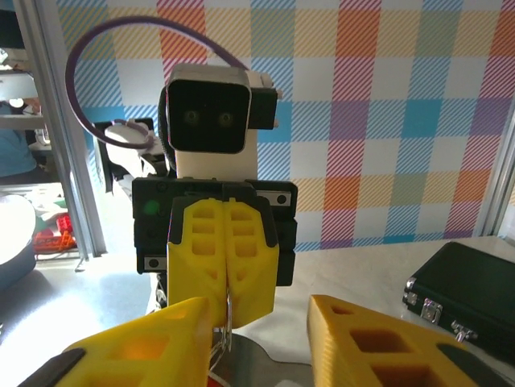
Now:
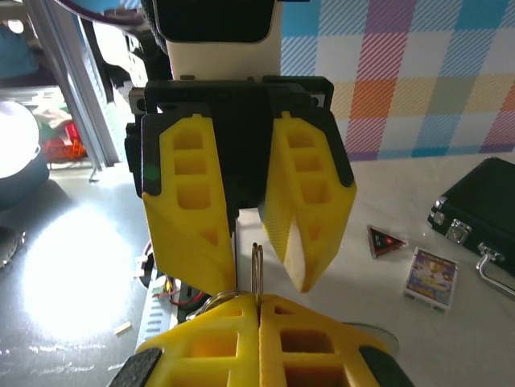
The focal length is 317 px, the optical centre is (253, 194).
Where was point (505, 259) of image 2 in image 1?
[478, 336]
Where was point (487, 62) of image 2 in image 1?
[432, 162]
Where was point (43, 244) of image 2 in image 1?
[20, 337]
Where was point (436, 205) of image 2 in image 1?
[407, 286]
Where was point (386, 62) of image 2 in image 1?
[350, 162]
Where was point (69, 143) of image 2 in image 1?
[59, 234]
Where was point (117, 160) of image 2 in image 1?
[105, 251]
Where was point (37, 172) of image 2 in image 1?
[27, 261]
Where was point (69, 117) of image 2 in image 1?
[63, 210]
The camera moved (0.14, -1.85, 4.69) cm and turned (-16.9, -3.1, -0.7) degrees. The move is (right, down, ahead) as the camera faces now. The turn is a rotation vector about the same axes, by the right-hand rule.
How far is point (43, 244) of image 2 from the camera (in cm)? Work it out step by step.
Match in image 1: (20, 337)
Lens distortion: small
With the camera's turn undone = (20, 337) rotated by (16.9, 3.1, 0.7) degrees = (61, 230)
Parallax in x = 61 - 43 = 18 px
Pixels from centre = 61 - 253 = -192 px
Depth = (focal length × move right - pixels from centre × move ahead) / parallax = (317 × 0.14 - (-192) × 4.69) / 18 = (44.38 - (-900.48)) / 18 = 944.86 / 18 = 52.5 cm
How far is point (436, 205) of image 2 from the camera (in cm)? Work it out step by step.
Match in image 1: (407, 286)
Lens distortion: small
With the camera's turn undone = (407, 286) rotated by (16.9, 3.1, 0.7) degrees = (421, 193)
Parallax in x = 421 - 436 = -15 px
Pixels from centre = 421 - 253 = 168 px
Depth = (focal length × move right - pixels from centre × move ahead) / parallax = (317 × 0.14 - 168 × 4.69) / (-15) = (44.38 - 787.92) / (-15) = -743.54 / (-15) = 49.6 cm
